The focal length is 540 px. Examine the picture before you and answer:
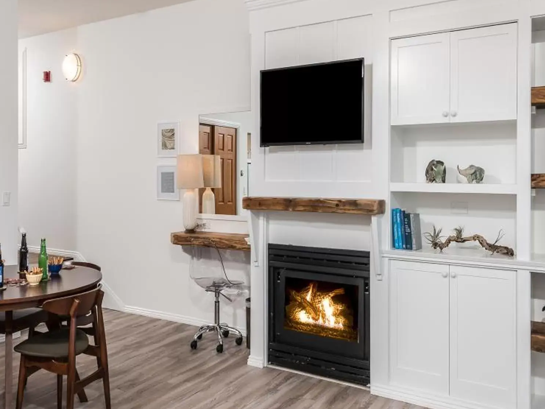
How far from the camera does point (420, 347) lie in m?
3.63

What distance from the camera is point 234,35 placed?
511 cm

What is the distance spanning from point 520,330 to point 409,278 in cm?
74

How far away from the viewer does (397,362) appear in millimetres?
3715

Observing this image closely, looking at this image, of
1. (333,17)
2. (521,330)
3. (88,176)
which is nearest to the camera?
(521,330)

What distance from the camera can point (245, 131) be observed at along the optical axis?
16.1ft

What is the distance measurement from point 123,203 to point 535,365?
418 cm

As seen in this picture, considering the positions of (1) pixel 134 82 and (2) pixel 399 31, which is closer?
(2) pixel 399 31

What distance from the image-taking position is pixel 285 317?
4.19 m

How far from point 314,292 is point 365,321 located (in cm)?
46

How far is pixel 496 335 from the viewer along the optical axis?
3363 mm

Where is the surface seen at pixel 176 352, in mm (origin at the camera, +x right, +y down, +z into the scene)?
(-819, 1260, 4550)

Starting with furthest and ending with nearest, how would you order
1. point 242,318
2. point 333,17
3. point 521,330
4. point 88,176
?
point 88,176 > point 242,318 > point 333,17 > point 521,330

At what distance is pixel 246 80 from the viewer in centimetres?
500

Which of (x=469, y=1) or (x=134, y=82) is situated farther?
(x=134, y=82)

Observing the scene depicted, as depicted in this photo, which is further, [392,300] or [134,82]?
[134,82]

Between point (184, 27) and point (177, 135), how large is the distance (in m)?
1.06

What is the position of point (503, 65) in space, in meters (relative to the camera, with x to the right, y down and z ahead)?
(1.39, -0.83, 3.39)

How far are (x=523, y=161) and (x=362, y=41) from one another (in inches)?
52.8

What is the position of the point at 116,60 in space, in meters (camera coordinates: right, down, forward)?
(-1.70, -1.55, 5.90)

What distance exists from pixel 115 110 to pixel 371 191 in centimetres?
330

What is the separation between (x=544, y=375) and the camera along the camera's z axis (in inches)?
140

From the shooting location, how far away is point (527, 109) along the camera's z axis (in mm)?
3320
